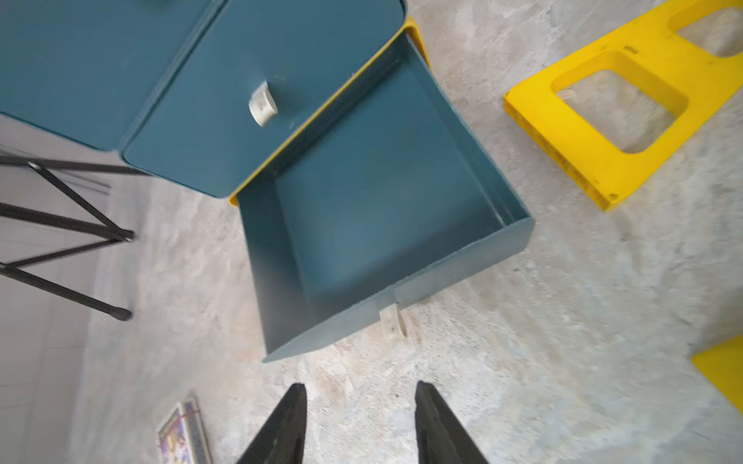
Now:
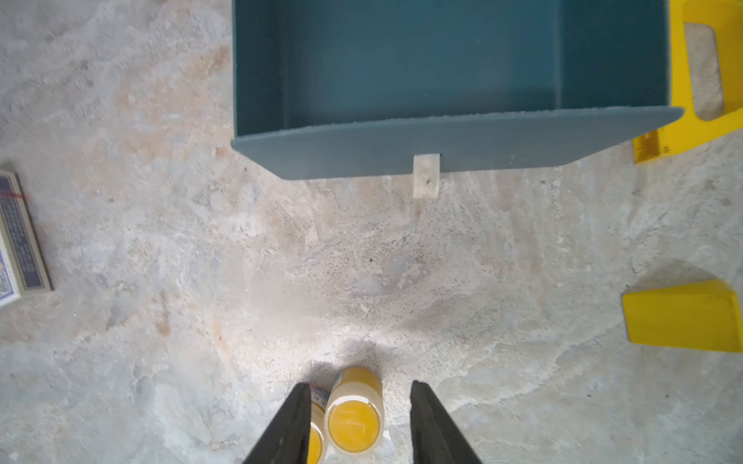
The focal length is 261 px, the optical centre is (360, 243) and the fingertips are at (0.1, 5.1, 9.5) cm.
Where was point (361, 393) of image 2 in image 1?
out of view
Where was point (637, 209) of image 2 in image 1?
[639, 253]
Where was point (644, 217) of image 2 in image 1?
[655, 257]
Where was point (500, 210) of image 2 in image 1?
[489, 310]
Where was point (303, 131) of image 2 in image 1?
[305, 334]
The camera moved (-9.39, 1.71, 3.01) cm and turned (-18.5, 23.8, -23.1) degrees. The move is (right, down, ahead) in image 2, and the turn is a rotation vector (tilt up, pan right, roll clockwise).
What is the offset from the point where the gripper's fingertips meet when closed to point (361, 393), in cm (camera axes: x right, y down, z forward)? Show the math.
Match in image 1: out of view, so can't triangulate
Estimated depth ≈ 14.7 cm
Right of the camera ≈ 0.1 cm
Down from the camera ≈ 7.9 cm
Offset = (right, down, depth) - fingertips = (0.1, 7.9, 14.7) - (0.1, 5.1, 9.5) = (0.0, 2.8, 5.2) cm
Between the fingers? no
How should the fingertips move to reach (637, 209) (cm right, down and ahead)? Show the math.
Match in image 1: (639, 253)
Lens distortion: small
Without the rotation = (639, 253) rotated by (18.5, -23.8, 23.1) degrees = (467, 240)
Shift in x = 467 - 637 = -170 px
Pixels from centre = 467 - 360 = 107 px
Depth = (focal length * move right - pixels from centre * move ahead) / shift = (261 * (-9.39) - 107 * 3.01) / (-170) = (-2450.79 - 322.07) / (-170) = -2772.86 / (-170) = 16.3 cm
Right of the camera = (x - centre x) * depth / focal length = (637 - 360) * 16.3 / 261 = 17.3 cm
Down from the camera = (y - centre y) * depth / focal length = (209 - 243) * 16.3 / 261 = -2.1 cm
Offset = (right, down, depth) - fingertips = (17.3, -2.1, 16.3) - (0.1, 5.1, 9.5) = (17.2, -7.2, 6.8) cm
Between the fingers? no
